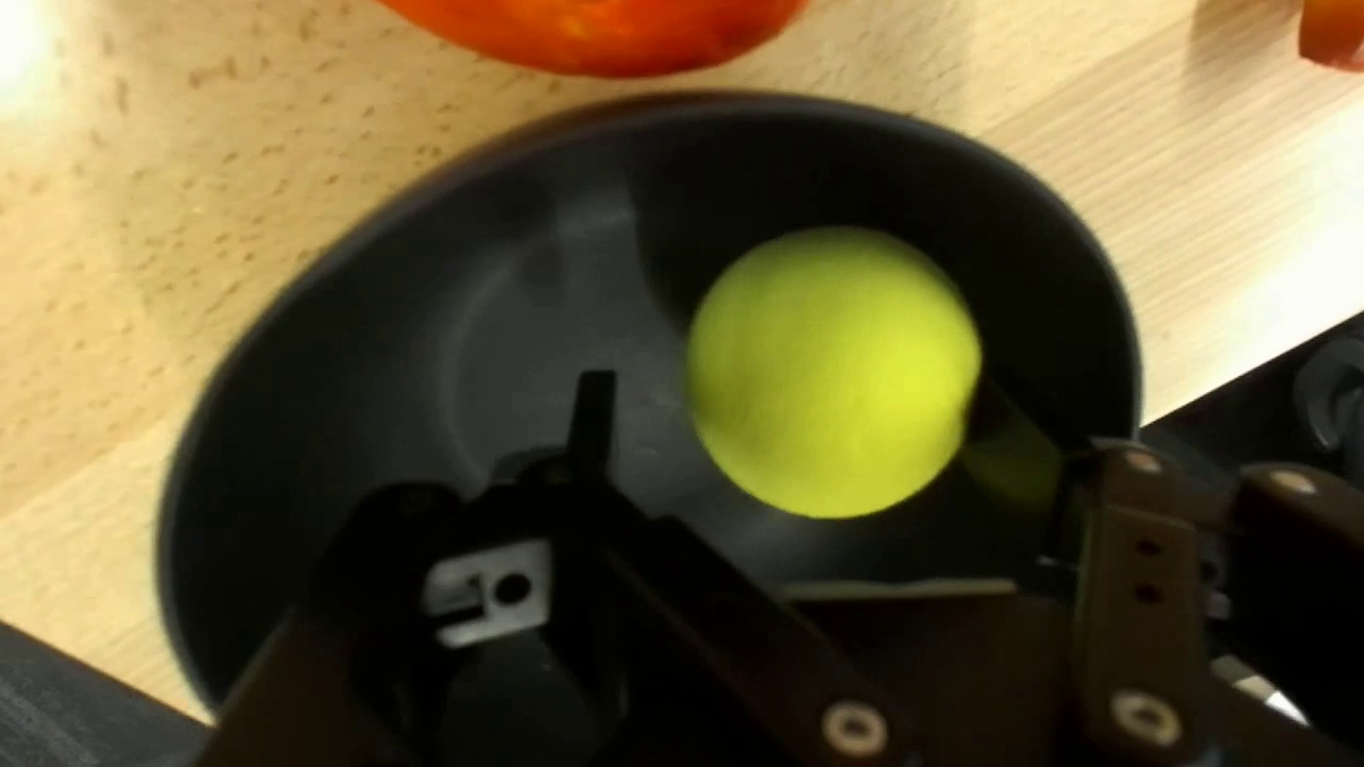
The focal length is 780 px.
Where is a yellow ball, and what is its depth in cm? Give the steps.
Pixel: (838, 374)
Endpoints: (686, 372), (980, 372)
Apparent span = 980 - 686 = 294 px
Physical span: about 5.8 cm
Distance from the camera = focal length * physical span / apparent span = 780 * 5.8 / 294 = 15.4 cm
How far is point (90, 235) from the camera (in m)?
0.157
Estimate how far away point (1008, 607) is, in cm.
9.2
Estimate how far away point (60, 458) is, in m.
0.182
